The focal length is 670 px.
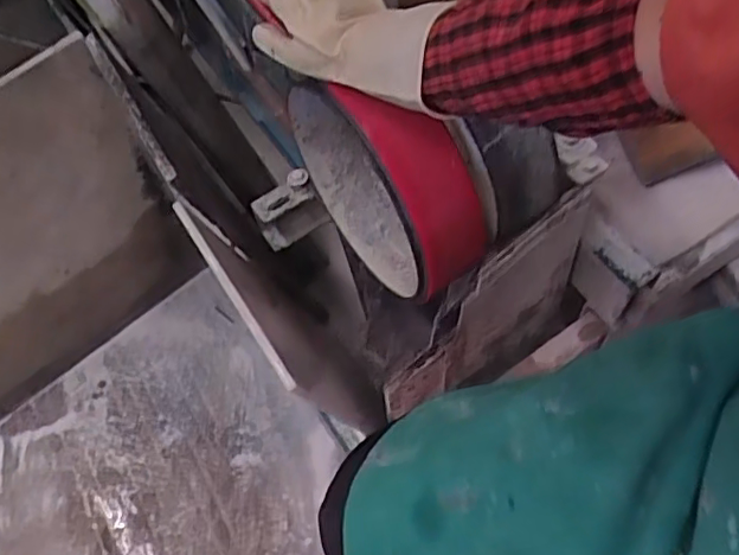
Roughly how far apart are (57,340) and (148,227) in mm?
307

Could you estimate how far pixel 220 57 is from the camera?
1085 millimetres

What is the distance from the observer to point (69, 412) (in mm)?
1306

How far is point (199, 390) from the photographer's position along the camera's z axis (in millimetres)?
1306

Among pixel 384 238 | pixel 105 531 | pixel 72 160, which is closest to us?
pixel 384 238

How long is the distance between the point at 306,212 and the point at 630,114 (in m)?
0.646

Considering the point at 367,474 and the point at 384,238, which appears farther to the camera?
the point at 384,238

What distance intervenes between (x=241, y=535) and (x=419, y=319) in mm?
522

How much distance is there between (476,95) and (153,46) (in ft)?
2.327

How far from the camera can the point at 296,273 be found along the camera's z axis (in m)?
1.230

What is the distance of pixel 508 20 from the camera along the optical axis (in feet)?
1.392

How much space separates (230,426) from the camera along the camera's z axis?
1277 mm

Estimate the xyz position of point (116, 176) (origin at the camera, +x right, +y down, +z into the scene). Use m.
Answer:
(-0.431, -0.172, 1.136)

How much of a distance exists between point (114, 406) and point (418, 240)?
2.916ft

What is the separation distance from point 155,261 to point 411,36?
87.7 centimetres

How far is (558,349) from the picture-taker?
91.2cm

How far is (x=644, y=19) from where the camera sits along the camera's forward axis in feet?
1.129

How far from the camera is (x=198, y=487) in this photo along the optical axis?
1.210 meters

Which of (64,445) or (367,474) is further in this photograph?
(64,445)

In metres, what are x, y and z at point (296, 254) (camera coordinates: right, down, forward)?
(-0.130, -0.041, 1.192)

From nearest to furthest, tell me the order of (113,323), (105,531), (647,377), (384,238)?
(647,377), (384,238), (105,531), (113,323)

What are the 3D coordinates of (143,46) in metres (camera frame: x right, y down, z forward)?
(-0.340, -0.348, 1.006)

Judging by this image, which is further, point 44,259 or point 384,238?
point 44,259
